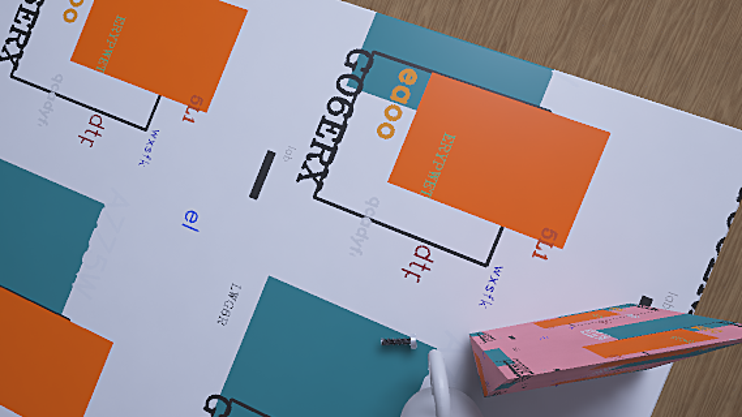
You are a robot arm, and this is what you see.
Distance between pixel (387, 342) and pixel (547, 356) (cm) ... 14.6
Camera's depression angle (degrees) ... 83
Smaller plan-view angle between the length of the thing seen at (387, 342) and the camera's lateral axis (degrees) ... 3
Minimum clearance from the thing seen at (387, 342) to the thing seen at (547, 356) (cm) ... 4.1
